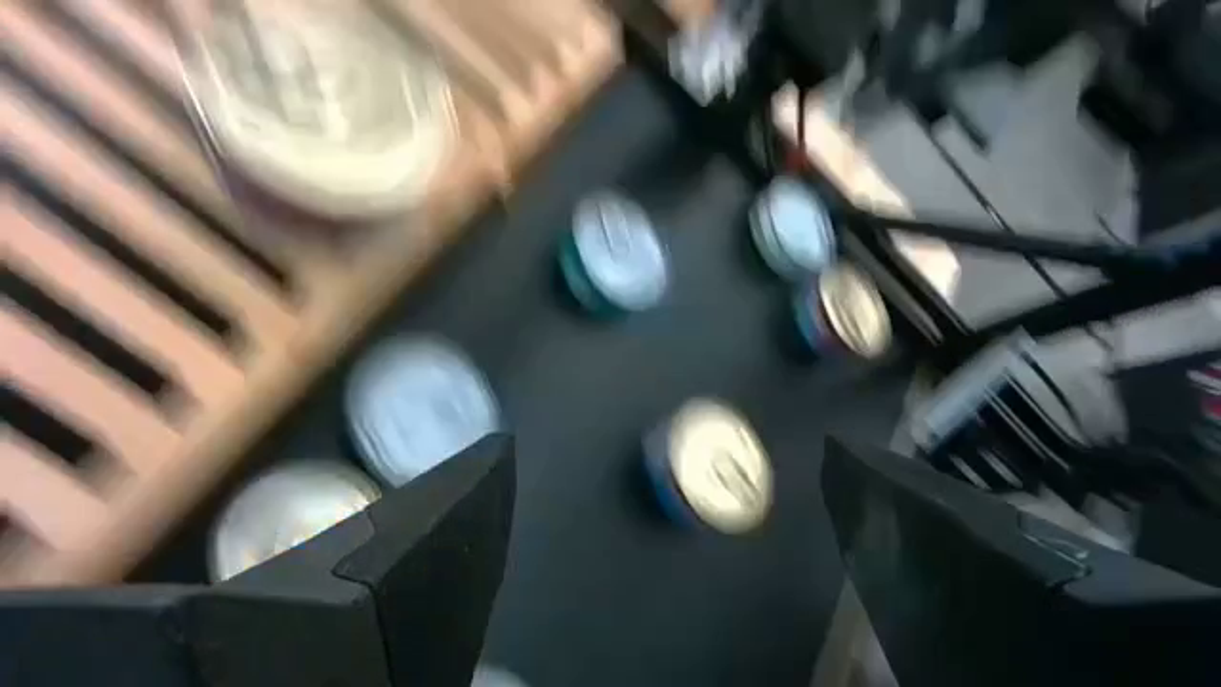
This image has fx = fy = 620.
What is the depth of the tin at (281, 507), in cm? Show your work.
Actual size ≈ 8.9 cm
Endpoints: (210, 544), (358, 469)
Apparent size = √((358 − 210)² + (544 − 469)²) = 166 px
Distance from the camera = focal length × actual size ÷ apparent size = 620 × 8.9 ÷ 166 = 33.2 cm
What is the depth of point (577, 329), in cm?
46.9
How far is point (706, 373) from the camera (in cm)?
51.7
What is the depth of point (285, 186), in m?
0.198
